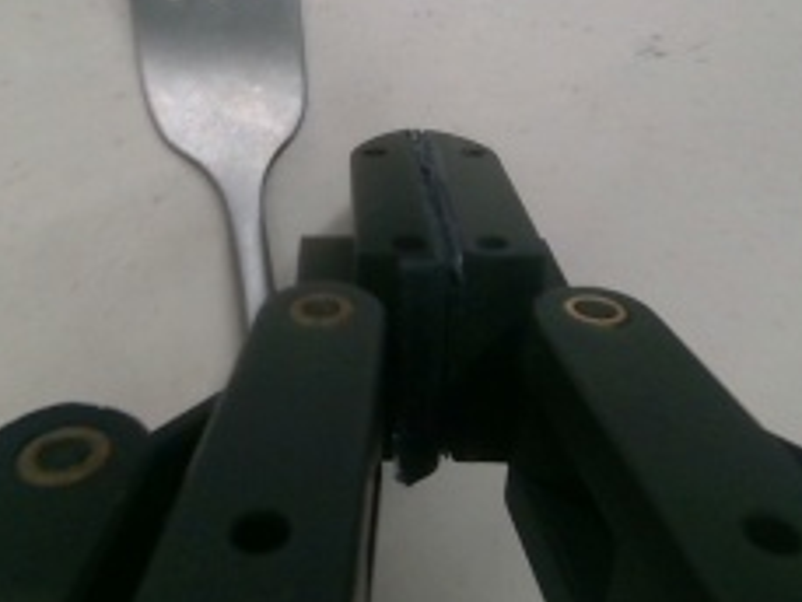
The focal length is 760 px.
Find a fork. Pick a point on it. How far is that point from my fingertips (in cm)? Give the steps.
Where the fingertips would meet: pixel (398, 236), depth ≈ 10.8 cm
Fork: pixel (218, 43), depth ≈ 11.0 cm
Forward = object depth - fingertip depth = 11.0 - 10.8 = 0.2 cm
Right of the fingertips ≈ -2.6 cm
Down from the fingertips ≈ -2.8 cm
Straight-line distance = sqrt(forward^2 + right^2 + down^2) = sqrt(0.2^2 + (-2.6)^2 + (-2.8)^2) = 3.8 cm
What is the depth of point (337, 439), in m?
0.062
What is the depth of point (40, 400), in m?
0.104
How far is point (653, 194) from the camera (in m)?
0.124
